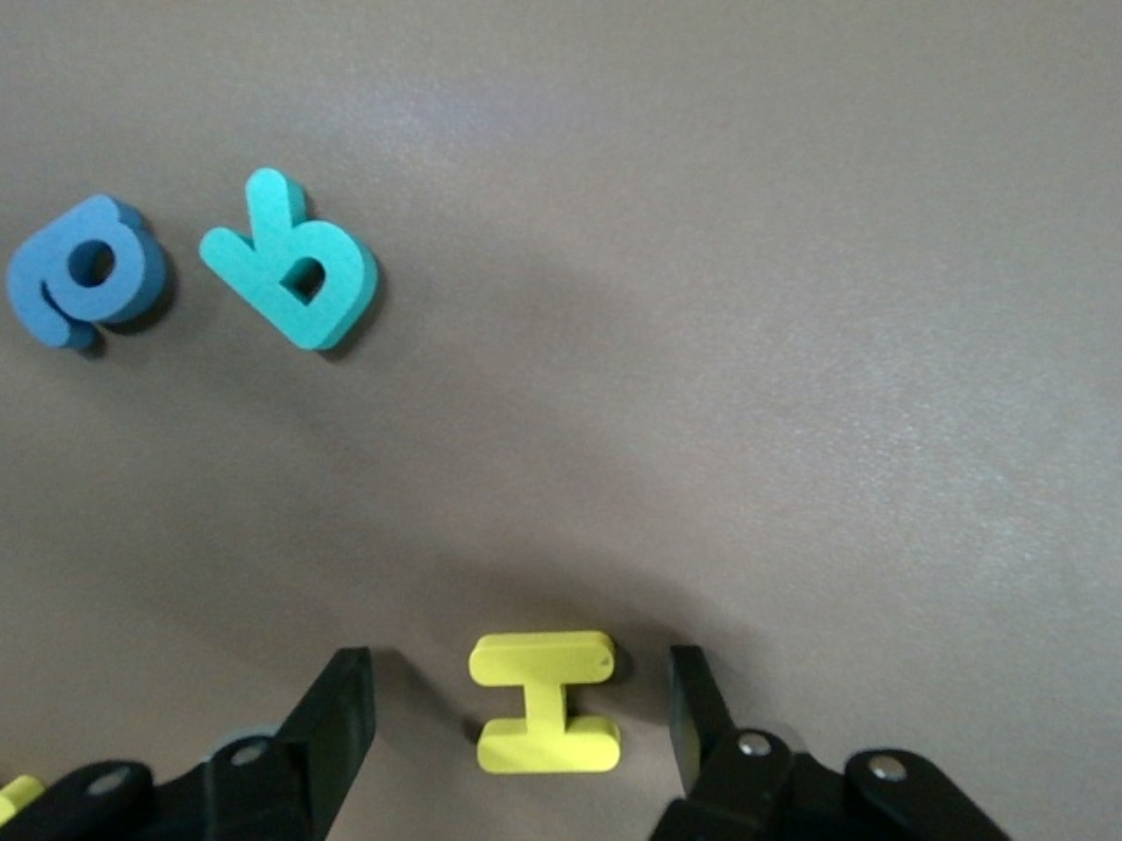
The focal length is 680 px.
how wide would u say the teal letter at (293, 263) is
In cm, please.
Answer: 3.0 cm
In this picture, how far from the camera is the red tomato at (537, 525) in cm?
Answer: I don't see the red tomato anywhere in the frame.
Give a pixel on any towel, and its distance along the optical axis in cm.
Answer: I can't spot any towel.
